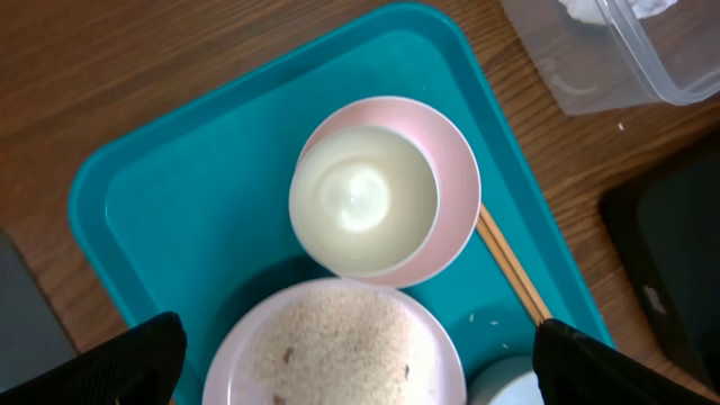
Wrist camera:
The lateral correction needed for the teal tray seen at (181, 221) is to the left.
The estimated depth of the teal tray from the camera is 0.262 metres.
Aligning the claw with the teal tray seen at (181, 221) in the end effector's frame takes 0.128 metres to the left and 0.054 metres down.
